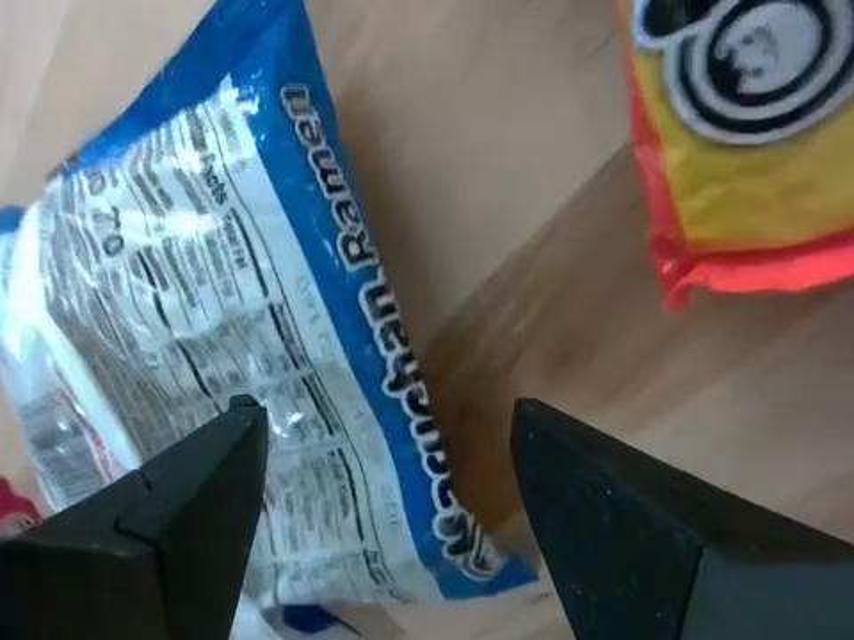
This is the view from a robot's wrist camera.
How far does the arm still need to advance before the fingertips are even with the blue-and-white Maruchan ramen packet seen at (219, 338)? Use a full sentence.
Along where the gripper points, the separation between its tips and the blue-and-white Maruchan ramen packet seen at (219, 338) is 16 millimetres.
Give the fingertip-relative position of the orange-yellow packet seen at (778, 143), gripper frame. Use a full sentence.
Getting the fingertips onto the orange-yellow packet seen at (778, 143) requires moving 48 millimetres right, 52 millimetres up and 16 millimetres back.
Gripper-frame vertical error to the blue-and-white Maruchan ramen packet seen at (219, 338)? Use a full sentence.
According to the wrist camera, the blue-and-white Maruchan ramen packet seen at (219, 338) sits relative to the claw's center line at 11 millimetres up.
Sideways move to line up with the blue-and-white Maruchan ramen packet seen at (219, 338), please. Use a full sentence.
With respect to the gripper tips, the lateral displacement of the blue-and-white Maruchan ramen packet seen at (219, 338) is 36 millimetres left.
